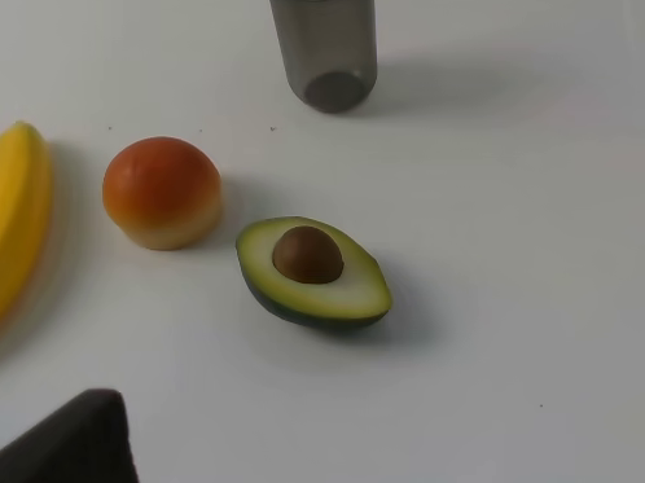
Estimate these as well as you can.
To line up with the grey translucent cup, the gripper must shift left.
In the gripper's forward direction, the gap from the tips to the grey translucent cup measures 40.6 cm.
